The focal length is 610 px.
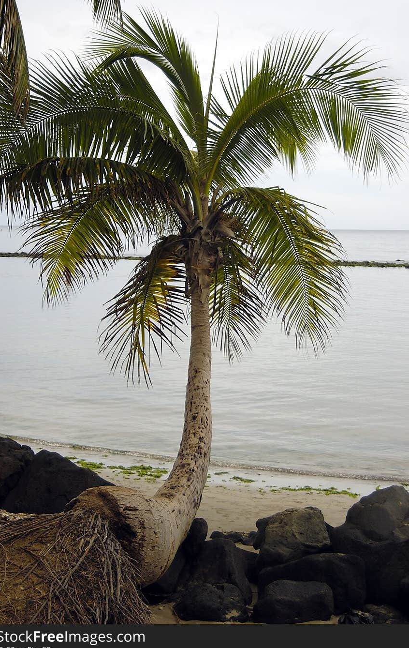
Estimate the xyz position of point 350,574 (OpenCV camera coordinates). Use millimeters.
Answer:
(1317, 2251, 5469)

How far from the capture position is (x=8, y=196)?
632 centimetres

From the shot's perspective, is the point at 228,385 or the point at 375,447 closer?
the point at 375,447

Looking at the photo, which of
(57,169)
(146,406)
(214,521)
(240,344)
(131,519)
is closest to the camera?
(131,519)

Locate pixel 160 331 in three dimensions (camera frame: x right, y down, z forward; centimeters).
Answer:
(-56, 10, 773)

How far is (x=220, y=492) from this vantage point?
897 centimetres

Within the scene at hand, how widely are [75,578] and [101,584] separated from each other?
0.69ft

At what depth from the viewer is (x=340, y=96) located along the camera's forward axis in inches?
269

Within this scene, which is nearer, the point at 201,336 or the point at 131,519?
the point at 131,519

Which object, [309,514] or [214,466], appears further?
[214,466]

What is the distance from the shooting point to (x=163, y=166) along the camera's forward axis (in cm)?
669

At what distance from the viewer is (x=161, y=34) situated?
23.9ft

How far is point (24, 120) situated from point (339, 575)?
5.04 m

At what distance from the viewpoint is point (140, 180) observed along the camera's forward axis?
650 centimetres

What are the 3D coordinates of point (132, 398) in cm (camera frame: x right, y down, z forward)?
(-181, 186, 1527)

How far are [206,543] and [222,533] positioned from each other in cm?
106

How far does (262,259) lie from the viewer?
7.22m

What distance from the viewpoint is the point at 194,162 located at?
7.22 metres

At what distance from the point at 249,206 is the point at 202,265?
2.88ft

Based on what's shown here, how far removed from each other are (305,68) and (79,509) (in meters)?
5.19

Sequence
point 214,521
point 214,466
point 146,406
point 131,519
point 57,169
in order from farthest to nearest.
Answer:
1. point 146,406
2. point 214,466
3. point 214,521
4. point 57,169
5. point 131,519

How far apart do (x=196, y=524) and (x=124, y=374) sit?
1243 centimetres
